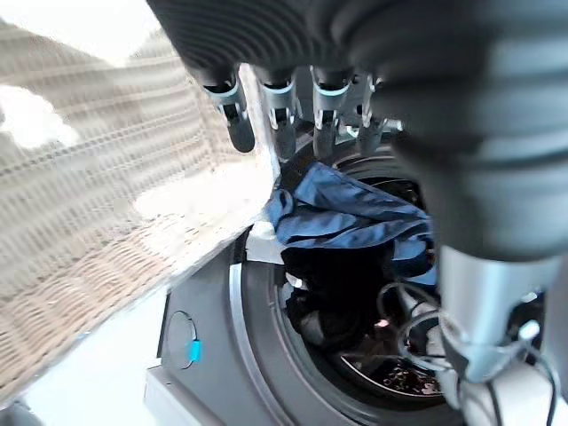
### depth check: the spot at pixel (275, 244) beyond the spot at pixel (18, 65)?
Yes

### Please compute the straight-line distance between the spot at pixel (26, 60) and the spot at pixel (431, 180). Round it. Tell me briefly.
Roughly 28 cm in a straight line.

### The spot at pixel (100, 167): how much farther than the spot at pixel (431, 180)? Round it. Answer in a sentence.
I'd say 19 cm.

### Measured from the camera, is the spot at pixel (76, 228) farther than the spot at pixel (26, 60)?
Yes

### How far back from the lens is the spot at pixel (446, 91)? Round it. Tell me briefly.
Maybe 5 cm.

